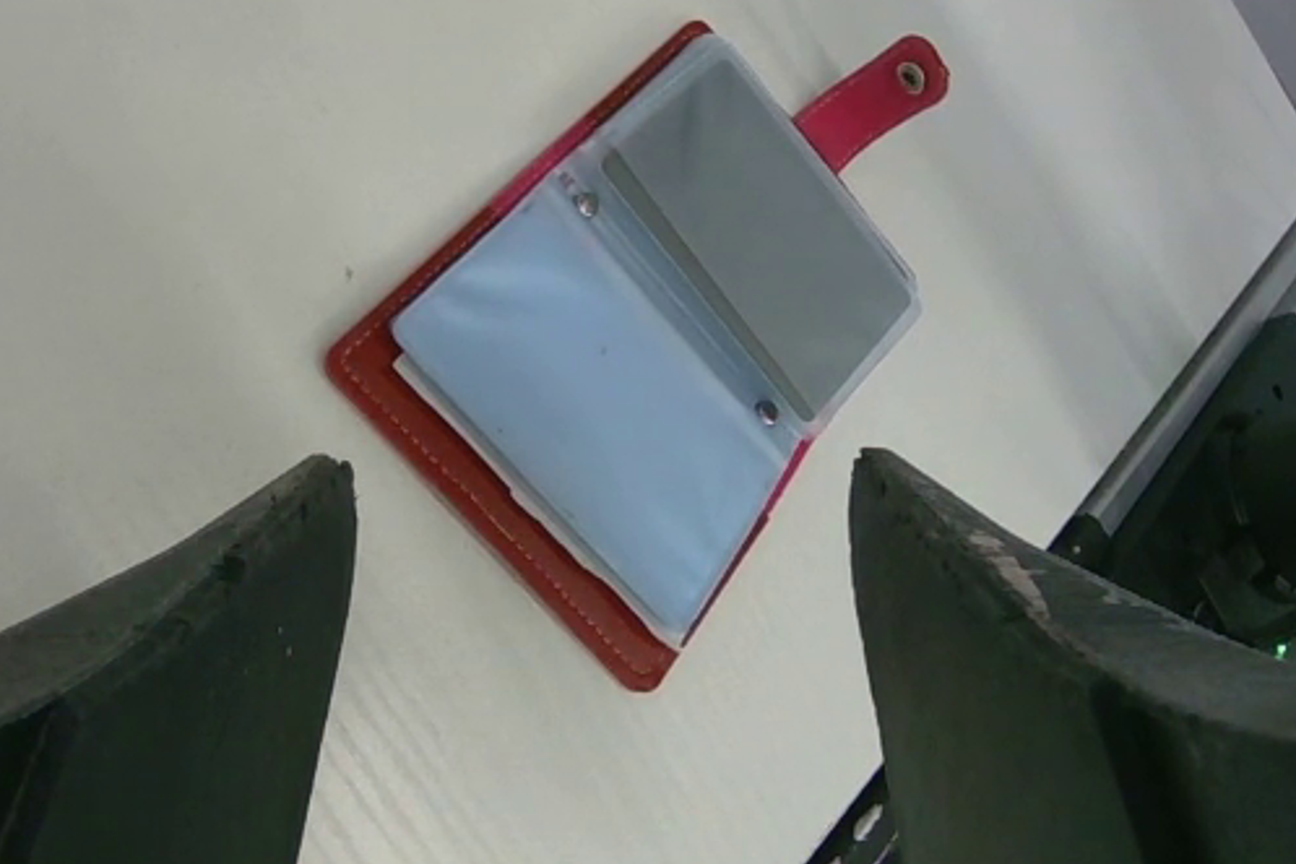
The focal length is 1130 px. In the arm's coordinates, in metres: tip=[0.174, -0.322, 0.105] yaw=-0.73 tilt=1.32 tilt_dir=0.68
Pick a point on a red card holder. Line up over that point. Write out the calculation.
Red card holder: pixel (899, 81)
Going straight down, the gripper lands at: (354, 590)
Offset right in the picture ≈ 0.137 m
Offset up in the picture ≈ 0.150 m
Picture right, in the arm's axes = (cos(yaw), sin(yaw)) = (cos(-0.73), sin(-0.73)) = (0.745, -0.667)
Picture up, in the arm's axes = (-sin(yaw), cos(yaw)) = (0.667, 0.745)
Move = offset right × picture right + offset up × picture up = 0.137 × (0.745, -0.667) + 0.150 × (0.667, 0.745) = (0.202, 0.020) m
Target = tip + move = (0.174, -0.322) + (0.202, 0.020) = (0.376, -0.302) m
Distance to move = √(0.202² + 0.020²) = 0.203 m
Lined up to begin with (within 0.02 m)? 0.203 ≥ 0.02, so no
